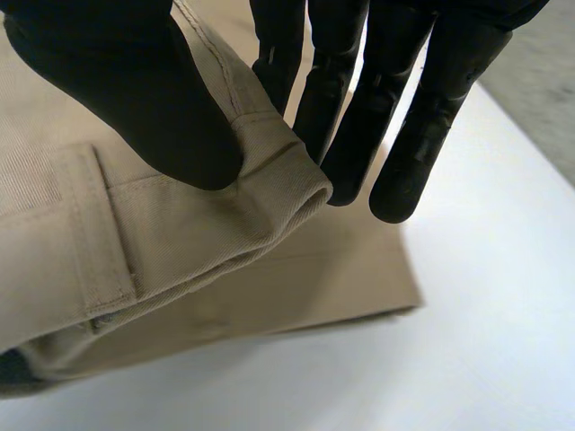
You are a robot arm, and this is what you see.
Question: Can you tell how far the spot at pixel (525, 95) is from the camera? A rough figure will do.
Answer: 22 inches

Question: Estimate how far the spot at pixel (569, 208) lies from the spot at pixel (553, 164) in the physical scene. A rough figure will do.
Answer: 3 inches

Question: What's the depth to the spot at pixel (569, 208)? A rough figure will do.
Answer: 20 inches

